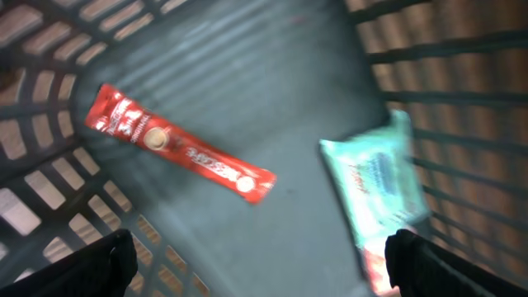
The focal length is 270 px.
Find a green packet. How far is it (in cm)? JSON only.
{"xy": [369, 162], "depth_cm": 23.5}
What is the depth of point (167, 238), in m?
0.226
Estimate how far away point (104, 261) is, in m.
0.079
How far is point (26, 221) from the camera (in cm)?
12.7
